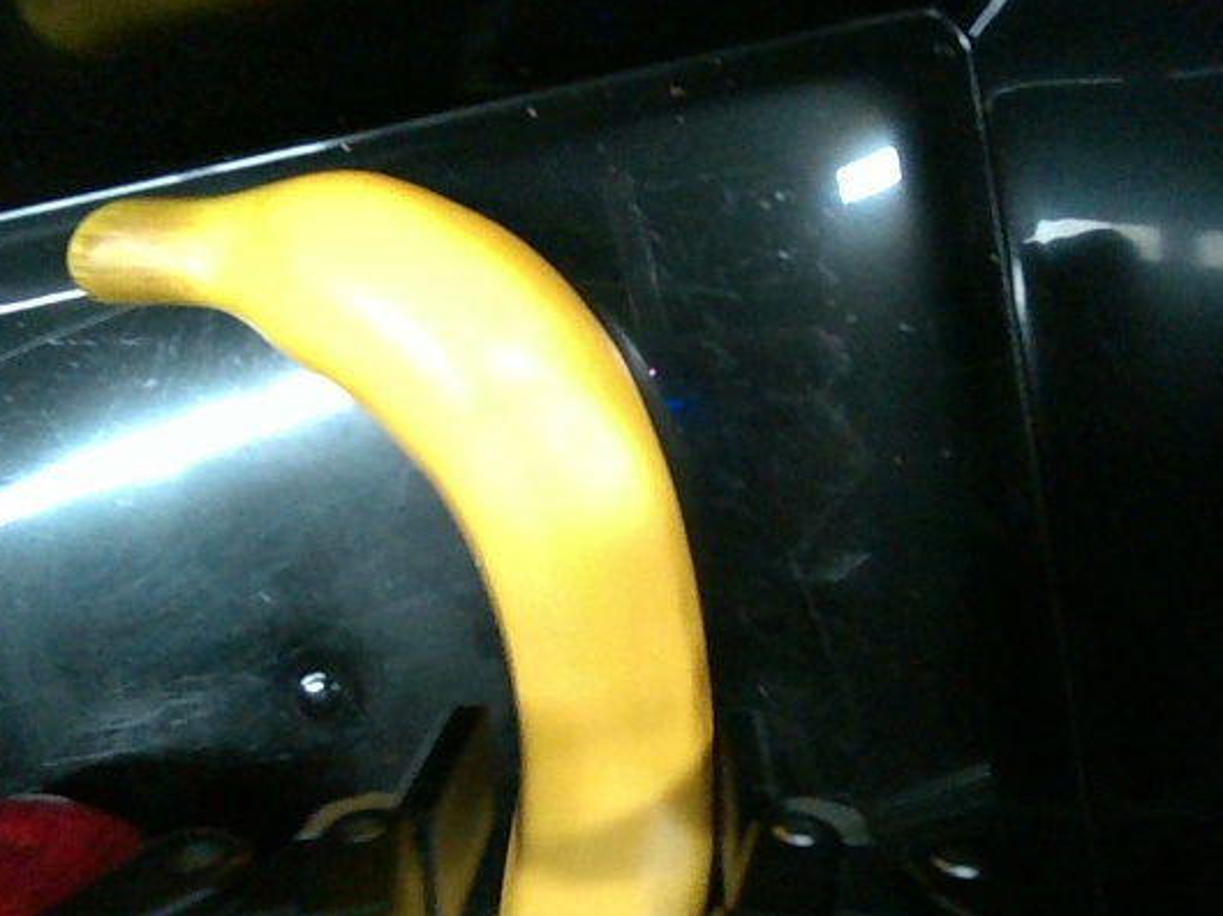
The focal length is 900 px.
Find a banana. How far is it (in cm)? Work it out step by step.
Location: (537, 466)
Endpoints: (271, 185), (697, 914)
Size in the image = √((697 - 271)² + (914 - 185)²) = 844 px
Physical size ≈ 13.0 cm
Depth = focal length · physical size / size in the image = 900 · 13.0 / 844 = 13.9 cm
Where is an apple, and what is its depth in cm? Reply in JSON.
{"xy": [3, 884], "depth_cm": 14.7}
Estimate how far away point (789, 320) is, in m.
0.171
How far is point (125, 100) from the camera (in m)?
0.144
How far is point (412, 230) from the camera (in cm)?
13.3
